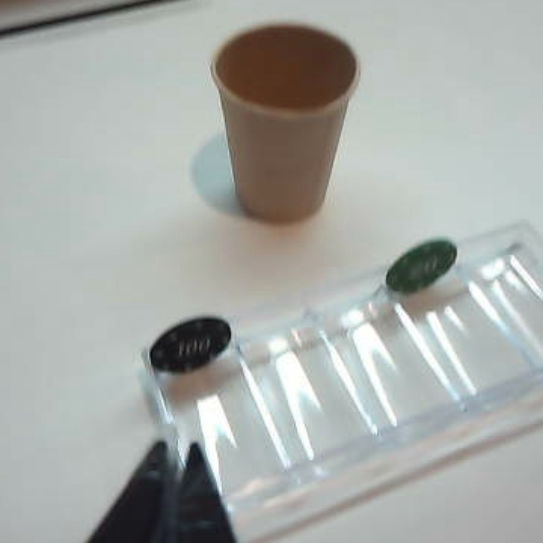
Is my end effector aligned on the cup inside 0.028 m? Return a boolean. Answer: false
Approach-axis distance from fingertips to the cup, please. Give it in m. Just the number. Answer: 0.291
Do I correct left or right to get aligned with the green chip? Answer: right
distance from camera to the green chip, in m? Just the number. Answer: 0.333
